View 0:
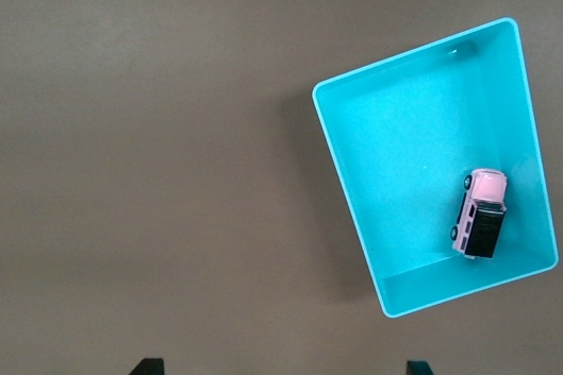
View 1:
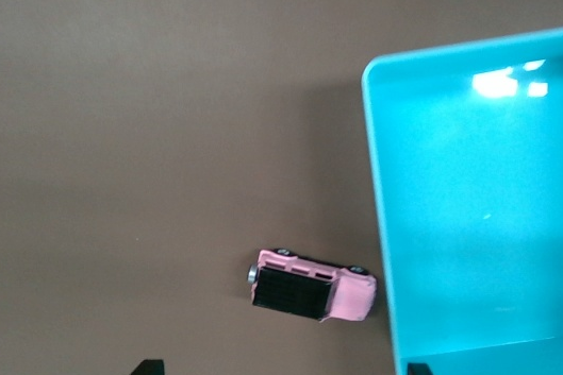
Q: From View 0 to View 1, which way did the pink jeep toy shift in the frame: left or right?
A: left
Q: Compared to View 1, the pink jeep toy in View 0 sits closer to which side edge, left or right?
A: right
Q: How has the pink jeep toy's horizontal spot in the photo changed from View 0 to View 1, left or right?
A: left
